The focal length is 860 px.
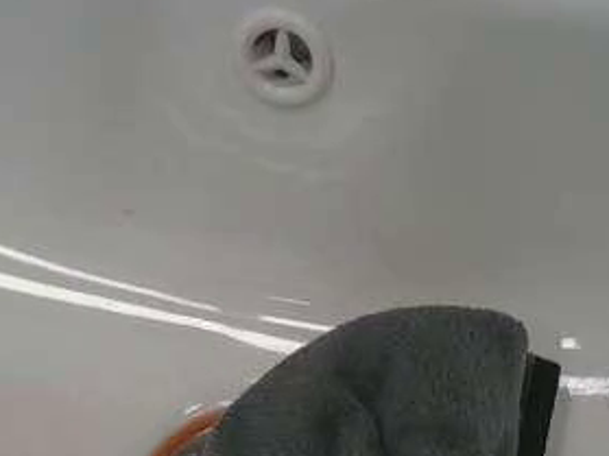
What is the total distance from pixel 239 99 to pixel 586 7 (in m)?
0.102

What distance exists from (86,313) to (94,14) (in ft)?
0.336

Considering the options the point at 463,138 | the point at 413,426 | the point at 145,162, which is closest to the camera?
the point at 413,426

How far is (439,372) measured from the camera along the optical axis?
20.5cm

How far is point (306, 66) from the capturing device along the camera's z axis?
252mm

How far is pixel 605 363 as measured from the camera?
262 millimetres

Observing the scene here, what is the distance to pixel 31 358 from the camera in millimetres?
302

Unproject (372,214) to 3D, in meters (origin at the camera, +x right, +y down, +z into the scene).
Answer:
(0.021, -0.004, 0.268)

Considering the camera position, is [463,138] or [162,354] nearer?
[463,138]

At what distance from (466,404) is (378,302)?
81 mm

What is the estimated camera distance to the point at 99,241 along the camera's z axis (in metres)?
0.307

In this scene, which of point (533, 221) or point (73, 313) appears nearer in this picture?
point (533, 221)

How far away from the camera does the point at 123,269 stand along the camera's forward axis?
0.306 meters

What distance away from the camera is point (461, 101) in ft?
0.793

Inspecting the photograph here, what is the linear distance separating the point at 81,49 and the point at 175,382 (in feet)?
0.363

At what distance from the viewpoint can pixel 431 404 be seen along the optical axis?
0.200m

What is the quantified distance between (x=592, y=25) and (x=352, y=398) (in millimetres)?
115

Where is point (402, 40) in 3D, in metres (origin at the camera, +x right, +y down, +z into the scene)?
(0.027, -0.051, 0.240)

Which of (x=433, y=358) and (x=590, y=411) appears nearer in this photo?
(x=433, y=358)

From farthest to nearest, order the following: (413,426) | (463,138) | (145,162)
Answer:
(145,162)
(463,138)
(413,426)

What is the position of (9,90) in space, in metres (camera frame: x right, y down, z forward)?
(-0.094, -0.043, 0.289)

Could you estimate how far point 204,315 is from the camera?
0.298 m
